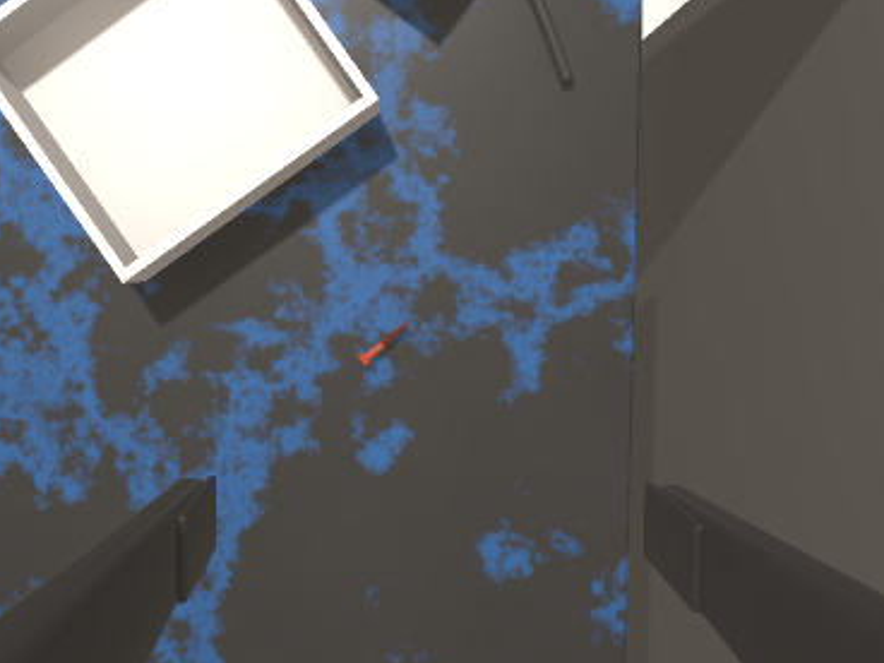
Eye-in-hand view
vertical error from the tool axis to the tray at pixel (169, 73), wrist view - 14 centimetres up
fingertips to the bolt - 20 centimetres
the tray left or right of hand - Left
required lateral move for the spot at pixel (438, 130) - Right
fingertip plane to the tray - 21 centimetres
